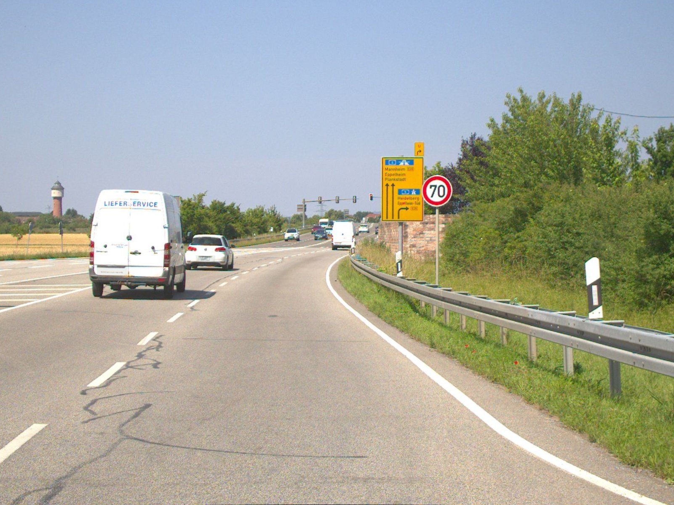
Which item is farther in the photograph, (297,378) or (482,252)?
(482,252)

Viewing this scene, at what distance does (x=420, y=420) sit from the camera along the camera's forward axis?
476 inches

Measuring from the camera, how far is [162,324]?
81.8ft

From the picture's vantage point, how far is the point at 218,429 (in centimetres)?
1135

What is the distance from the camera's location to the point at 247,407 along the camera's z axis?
1283 centimetres

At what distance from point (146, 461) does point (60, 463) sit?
1.91ft

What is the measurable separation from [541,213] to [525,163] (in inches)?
264

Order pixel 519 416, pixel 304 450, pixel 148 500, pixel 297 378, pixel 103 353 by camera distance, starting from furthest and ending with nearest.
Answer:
1. pixel 103 353
2. pixel 297 378
3. pixel 519 416
4. pixel 304 450
5. pixel 148 500

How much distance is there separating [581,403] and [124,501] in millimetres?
5801

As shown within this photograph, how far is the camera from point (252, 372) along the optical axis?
1634 centimetres

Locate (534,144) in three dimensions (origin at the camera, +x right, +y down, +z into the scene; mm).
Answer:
(6554, -3549, 48064)

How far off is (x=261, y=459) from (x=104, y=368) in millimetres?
6991

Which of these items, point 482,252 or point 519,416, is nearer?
point 519,416

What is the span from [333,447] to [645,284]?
20.2 m

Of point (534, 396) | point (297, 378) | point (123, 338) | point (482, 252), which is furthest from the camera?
point (482, 252)

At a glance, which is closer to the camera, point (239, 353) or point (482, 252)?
point (239, 353)

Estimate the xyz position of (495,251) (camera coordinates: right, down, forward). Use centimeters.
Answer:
(517, -4, 4719)

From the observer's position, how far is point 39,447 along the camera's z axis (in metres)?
10.3

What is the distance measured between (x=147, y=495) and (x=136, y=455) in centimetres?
158

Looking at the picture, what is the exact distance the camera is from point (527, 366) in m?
16.8

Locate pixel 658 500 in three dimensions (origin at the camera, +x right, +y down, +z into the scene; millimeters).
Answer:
(1893, 1451, 8536)

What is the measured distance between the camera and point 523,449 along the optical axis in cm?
1051

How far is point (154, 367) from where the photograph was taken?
54.9 ft
